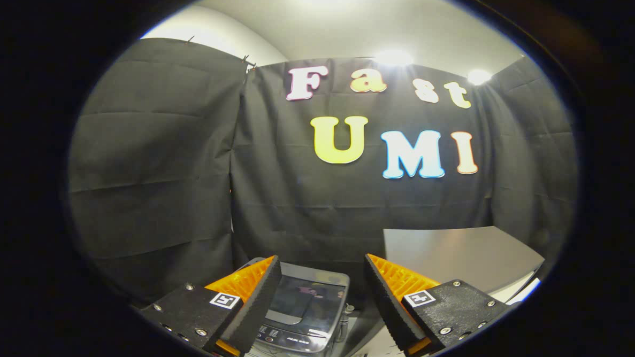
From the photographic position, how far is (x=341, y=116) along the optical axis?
3.226ft

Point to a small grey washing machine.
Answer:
(304, 312)

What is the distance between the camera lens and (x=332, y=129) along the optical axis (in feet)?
3.231

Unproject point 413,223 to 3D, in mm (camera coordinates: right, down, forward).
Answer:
(532, 285, 842)

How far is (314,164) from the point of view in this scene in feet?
3.211

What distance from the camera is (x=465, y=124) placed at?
0.748m

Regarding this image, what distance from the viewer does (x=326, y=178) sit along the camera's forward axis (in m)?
0.966

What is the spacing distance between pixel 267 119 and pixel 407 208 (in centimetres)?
100.9

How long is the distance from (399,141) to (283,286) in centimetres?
95.6

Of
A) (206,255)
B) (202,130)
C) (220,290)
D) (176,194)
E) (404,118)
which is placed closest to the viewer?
(220,290)

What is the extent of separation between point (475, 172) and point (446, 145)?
0.883ft

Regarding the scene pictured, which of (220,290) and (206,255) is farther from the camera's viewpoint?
(206,255)

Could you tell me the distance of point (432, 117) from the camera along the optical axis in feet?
2.713

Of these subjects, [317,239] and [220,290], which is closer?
[220,290]

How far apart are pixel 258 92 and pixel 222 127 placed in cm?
38.1

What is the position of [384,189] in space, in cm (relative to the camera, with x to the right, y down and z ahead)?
(36.7, 6.6, 90.5)

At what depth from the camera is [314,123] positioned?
1000 millimetres

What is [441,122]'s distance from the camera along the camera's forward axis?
0.807 metres
